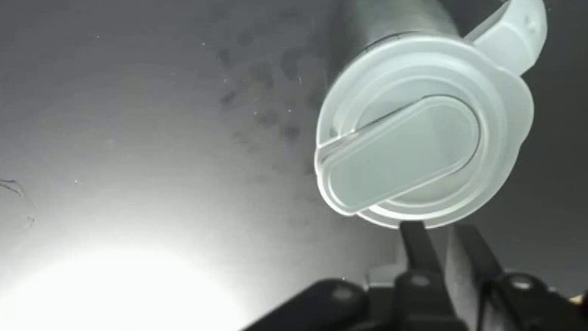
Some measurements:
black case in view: No.
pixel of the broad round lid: (x=423, y=134)
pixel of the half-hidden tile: Not in this picture.
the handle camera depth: 22.9 centimeters.
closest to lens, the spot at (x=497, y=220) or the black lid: Not in the image.
